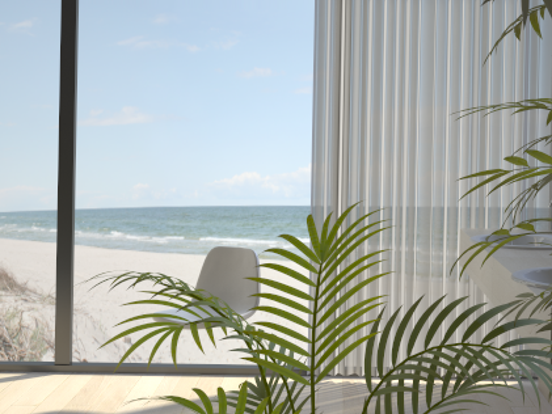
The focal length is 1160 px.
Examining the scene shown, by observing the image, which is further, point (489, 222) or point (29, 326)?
point (29, 326)

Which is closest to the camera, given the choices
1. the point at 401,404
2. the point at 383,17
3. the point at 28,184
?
the point at 401,404

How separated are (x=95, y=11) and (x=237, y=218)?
3.43 metres

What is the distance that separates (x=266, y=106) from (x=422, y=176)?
10467mm

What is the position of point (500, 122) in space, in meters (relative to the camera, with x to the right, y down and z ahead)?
(1.10, -0.41, 5.62)

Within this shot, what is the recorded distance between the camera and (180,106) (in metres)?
16.1

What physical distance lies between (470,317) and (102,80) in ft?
36.0

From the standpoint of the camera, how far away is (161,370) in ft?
19.4

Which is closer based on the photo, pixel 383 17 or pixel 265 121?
pixel 383 17

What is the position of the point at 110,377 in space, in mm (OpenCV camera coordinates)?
(-804, 833, 5839)

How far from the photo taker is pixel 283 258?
16.2 m

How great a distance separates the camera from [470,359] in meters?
2.02

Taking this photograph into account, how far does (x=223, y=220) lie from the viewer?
1622cm

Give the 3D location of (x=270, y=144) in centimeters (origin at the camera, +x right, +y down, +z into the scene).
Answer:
(-7, -87, 1610)

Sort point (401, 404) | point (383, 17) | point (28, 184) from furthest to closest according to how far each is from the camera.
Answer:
point (28, 184), point (383, 17), point (401, 404)

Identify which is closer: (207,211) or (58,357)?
(58,357)

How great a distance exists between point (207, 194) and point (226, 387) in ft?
34.8

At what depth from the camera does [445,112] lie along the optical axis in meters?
5.63

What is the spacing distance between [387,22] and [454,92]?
1.57 ft

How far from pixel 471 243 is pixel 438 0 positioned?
128cm

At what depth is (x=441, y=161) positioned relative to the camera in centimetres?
566

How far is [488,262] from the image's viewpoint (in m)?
4.55

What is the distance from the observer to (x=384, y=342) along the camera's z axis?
2138 millimetres
